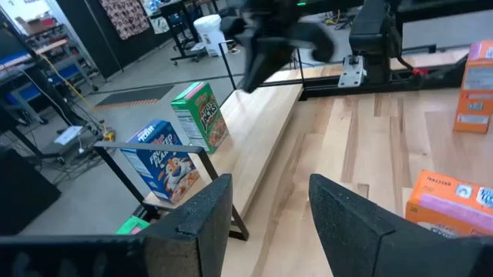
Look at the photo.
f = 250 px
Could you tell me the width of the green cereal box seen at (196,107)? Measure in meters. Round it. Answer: 0.08 meters
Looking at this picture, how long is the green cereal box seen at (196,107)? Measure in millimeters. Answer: 129 millimeters
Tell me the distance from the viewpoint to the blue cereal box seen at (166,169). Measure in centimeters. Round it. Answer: 39 centimeters
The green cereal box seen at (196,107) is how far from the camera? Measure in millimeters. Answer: 444 millimeters
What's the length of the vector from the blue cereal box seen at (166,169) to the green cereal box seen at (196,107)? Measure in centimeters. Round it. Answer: 12 centimeters
